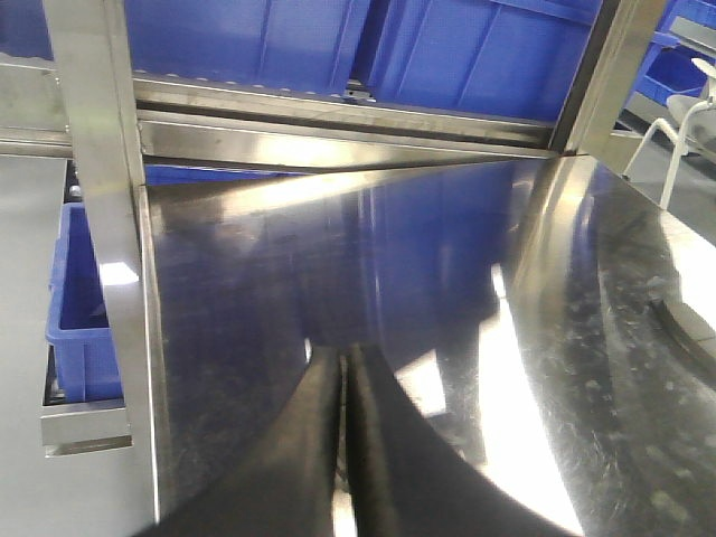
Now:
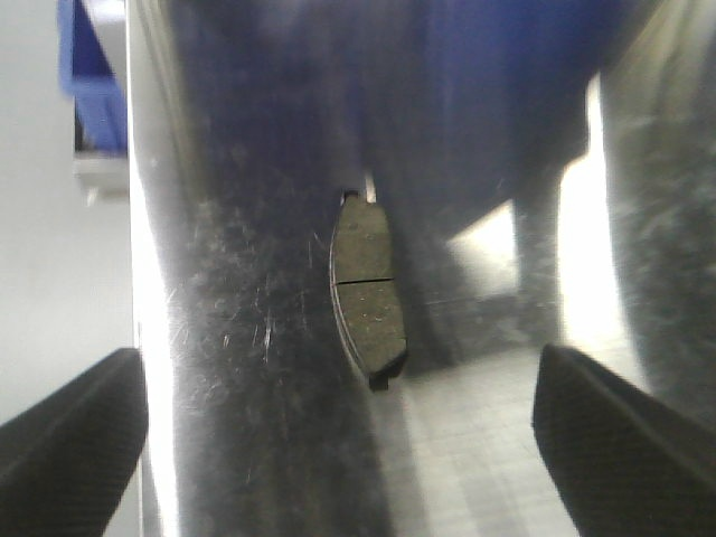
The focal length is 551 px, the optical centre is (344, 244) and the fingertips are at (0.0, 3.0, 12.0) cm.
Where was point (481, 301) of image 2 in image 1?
[422, 419]
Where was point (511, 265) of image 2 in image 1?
[440, 393]
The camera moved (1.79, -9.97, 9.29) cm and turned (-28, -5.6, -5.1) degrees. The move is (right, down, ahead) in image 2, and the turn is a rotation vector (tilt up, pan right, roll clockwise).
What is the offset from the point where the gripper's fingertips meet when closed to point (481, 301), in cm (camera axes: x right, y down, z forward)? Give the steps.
Match in image 1: (422, 419)
Lens distortion: small
Corrected for the turn = (422, 419) rotated by (28, 5.6, 5.1) degrees = (471, 152)
Disparity in y = 152 − 301 = -149 px
Pixels from centre = 152 − 244 = -92 px
Depth = (focal length × move down − pixels from centre × move ahead) ÷ disparity = (551 × (-9.97) − (-92) × 9.29) ÷ (-149) = (-5493.47 − (-854.68)) ÷ (-149) = -4638.79 ÷ (-149) = 31.1 cm
Right of the camera = (x − centre x) × depth ÷ focal length = (481 − 344) × 31.1 ÷ 551 = 7.7 cm
Down from the camera = (y − centre y) × depth ÷ focal length = (301 − 244) × 31.1 ÷ 551 = 3.2 cm
Offset = (right, down, depth) − fingertips = (7.7, 3.2, 31.1) − (0.0, 3.0, 12.0) = (7.7, 0.2, 19.1) cm
Between the fingers? no
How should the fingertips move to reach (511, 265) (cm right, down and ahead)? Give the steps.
Match in image 1: (440, 393)
Lens distortion: small
Corrected for the turn = (440, 393) rotated by (28, 5.6, 5.1) degrees = (494, 129)
Disparity in y = 129 − 265 = -136 px
Pixels from centre = 129 − 244 = -115 px
Depth = (focal length × move down − pixels from centre × move ahead) ÷ disparity = (551 × (-9.97) − (-115) × 9.29) ÷ (-136) = (-5493.47 − (-1068.35)) ÷ (-136) = -4425.12 ÷ (-136) = 32.5 cm
Right of the camera = (x − centre x) × depth ÷ focal length = (511 − 344) × 32.5 ÷ 551 = 9.9 cm
Down from the camera = (y − centre y) × depth ÷ focal length = (265 − 244) × 32.5 ÷ 551 = 1.2 cm
Offset = (right, down, depth) − fingertips = (9.9, 1.2, 32.5) − (0.0, 3.0, 12.0) = (9.9, -1.8, 20.5) cm
Between the fingers? no
